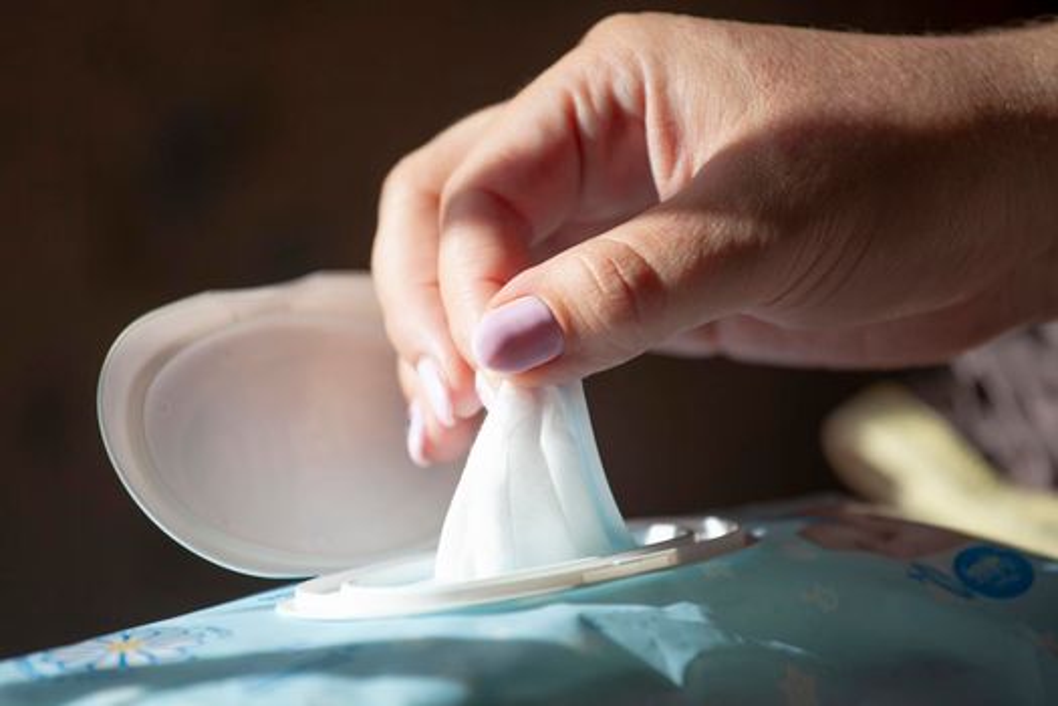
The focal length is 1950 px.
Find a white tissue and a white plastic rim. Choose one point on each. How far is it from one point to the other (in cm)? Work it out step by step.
White tissue: at (531, 489), depth ≈ 37.9 cm
White plastic rim: at (438, 598), depth ≈ 34.8 cm
Difference across the image ≈ 2.4 cm
Depth difference = 37.9 - 34.8 = 3.1 cm
Total distance = sqrt(difference across the image^2 + depth difference^2) = sqrt(2.4^2 + 3.1^2) = 3.9 cm
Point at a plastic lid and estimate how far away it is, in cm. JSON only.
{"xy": [273, 428], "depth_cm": 43.6}
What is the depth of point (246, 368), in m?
0.434
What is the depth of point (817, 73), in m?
0.395
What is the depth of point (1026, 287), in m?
0.480
